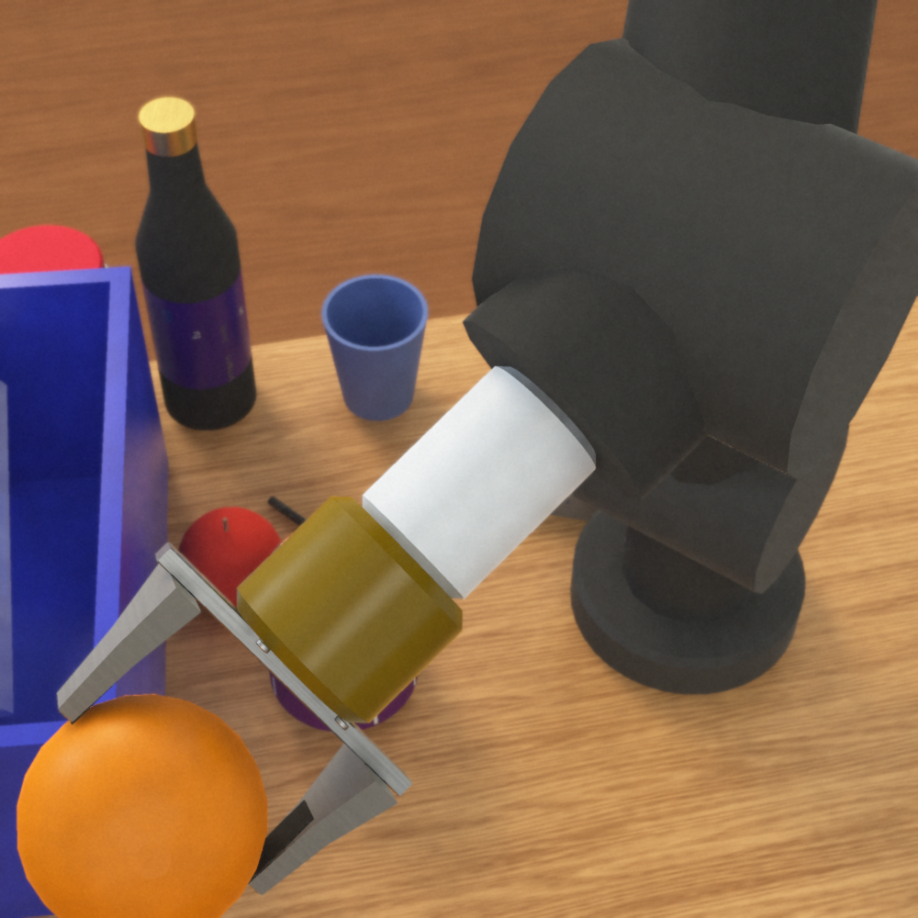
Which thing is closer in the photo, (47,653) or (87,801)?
(87,801)

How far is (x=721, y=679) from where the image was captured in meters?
0.961

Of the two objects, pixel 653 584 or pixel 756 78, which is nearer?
pixel 756 78

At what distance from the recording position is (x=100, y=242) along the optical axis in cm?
242.9

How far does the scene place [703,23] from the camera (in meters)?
0.517

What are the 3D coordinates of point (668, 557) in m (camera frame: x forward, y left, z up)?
(0.926, -0.113, -0.053)

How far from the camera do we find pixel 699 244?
0.488 meters

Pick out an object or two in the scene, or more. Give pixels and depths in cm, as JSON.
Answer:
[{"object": "cup", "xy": [375, 323], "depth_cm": 110.3}, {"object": "bottle", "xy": [192, 278], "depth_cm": 99.4}]

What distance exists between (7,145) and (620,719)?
6.149ft

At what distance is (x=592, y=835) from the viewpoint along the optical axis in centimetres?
91.8

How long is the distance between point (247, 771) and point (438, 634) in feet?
0.227

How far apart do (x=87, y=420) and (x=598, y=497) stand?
0.322 metres

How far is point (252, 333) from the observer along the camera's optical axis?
2.318 m

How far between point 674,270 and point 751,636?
50.1cm

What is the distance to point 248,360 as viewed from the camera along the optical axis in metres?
1.079

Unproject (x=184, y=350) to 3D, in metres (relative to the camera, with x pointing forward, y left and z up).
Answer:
(1.040, 0.166, 0.066)

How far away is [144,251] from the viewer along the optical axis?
0.994m

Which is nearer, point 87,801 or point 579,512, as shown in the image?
point 87,801
